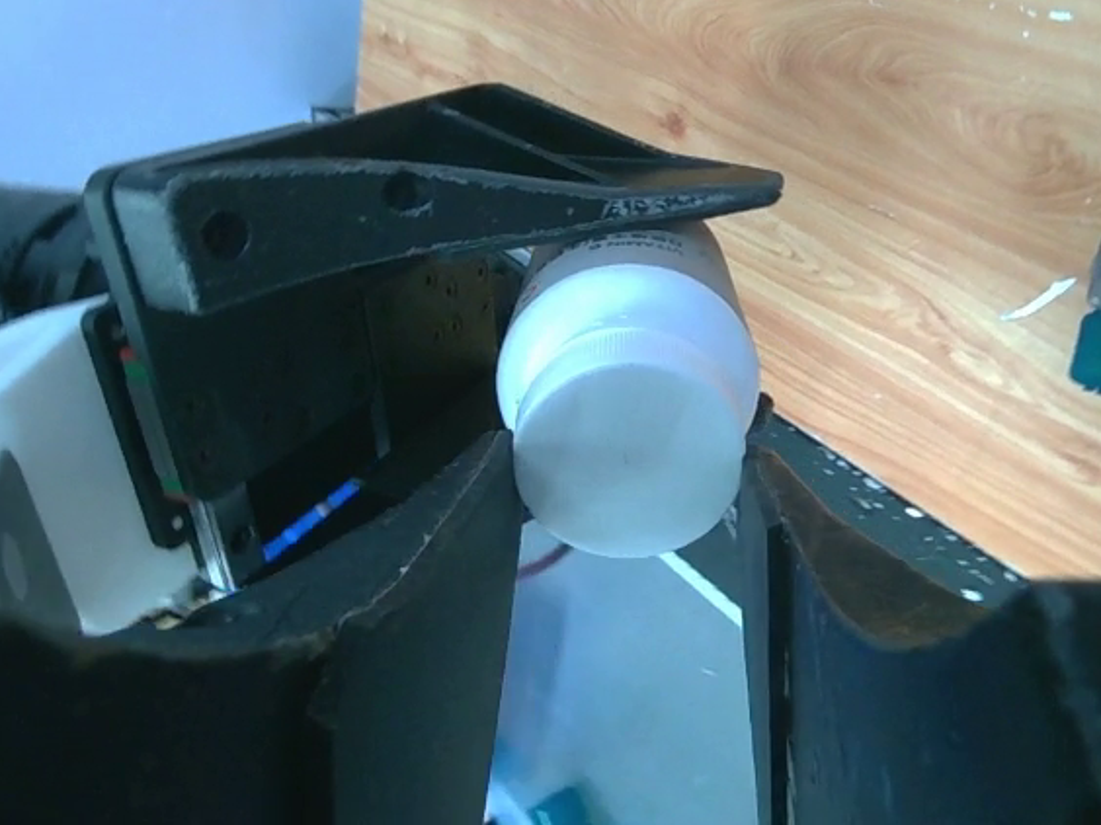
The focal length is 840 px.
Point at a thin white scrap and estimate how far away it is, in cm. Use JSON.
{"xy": [1053, 293], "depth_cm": 32.6}
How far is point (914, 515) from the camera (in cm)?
38.8
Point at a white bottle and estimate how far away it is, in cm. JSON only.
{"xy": [627, 355], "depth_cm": 13.1}
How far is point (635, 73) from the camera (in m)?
0.460
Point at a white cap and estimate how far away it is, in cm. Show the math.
Position in the image: (633, 420)
Edge pixels: (610, 554), (648, 331)
Span in pixels = √((648 - 610)² + (554 - 331)²) = 226 px
Actual span ≈ 3.9 cm
Depth = focal length · actual span / span in pixels = 840 · 3.9 / 226 = 14.5 cm
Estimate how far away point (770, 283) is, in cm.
42.2
